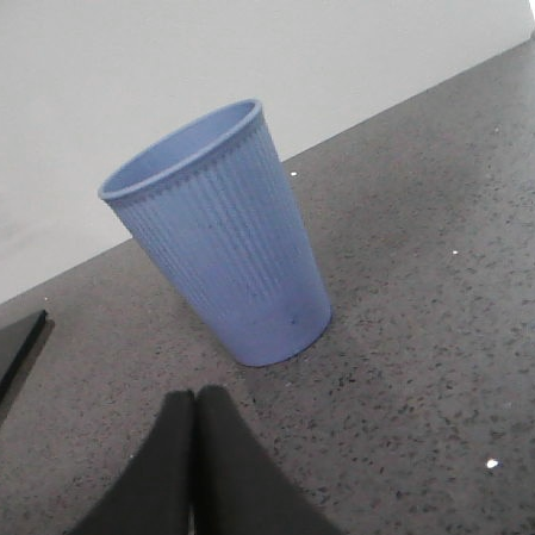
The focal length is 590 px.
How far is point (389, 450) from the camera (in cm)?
20.0
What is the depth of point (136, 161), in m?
0.289
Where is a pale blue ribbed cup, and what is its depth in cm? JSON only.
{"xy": [222, 232], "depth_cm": 23.5}
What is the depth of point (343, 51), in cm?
50.6
